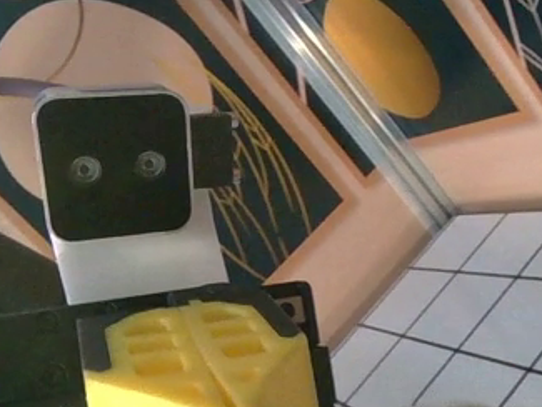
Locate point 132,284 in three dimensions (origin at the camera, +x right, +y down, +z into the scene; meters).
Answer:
(-0.042, 0.025, 0.203)

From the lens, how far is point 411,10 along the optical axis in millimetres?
697

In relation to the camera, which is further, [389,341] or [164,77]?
[164,77]

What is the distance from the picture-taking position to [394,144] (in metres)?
0.881

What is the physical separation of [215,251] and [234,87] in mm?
648

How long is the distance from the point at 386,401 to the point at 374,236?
30.0 centimetres

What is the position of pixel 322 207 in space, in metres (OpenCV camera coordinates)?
(0.069, 0.007, 0.871)

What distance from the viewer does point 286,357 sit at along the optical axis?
0.142 m

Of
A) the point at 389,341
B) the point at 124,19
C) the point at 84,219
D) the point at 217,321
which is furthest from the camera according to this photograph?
the point at 124,19

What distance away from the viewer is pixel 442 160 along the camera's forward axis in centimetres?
84.6

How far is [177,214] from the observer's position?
0.204m

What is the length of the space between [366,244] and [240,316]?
732mm

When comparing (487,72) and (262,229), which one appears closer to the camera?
(487,72)

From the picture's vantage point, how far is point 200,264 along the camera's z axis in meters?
0.208

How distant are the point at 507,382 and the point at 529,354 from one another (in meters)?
0.032

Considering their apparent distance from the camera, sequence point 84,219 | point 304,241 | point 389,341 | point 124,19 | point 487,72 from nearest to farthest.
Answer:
point 84,219, point 487,72, point 389,341, point 124,19, point 304,241

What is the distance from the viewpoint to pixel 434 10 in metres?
0.669

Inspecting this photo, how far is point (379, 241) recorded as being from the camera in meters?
0.896

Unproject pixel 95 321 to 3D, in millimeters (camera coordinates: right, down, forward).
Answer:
(-47, 32, 177)

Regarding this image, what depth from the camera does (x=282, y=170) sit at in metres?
0.855

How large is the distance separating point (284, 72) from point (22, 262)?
0.634 metres

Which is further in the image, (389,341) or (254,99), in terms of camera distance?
(254,99)

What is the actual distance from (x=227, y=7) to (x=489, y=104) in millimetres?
343
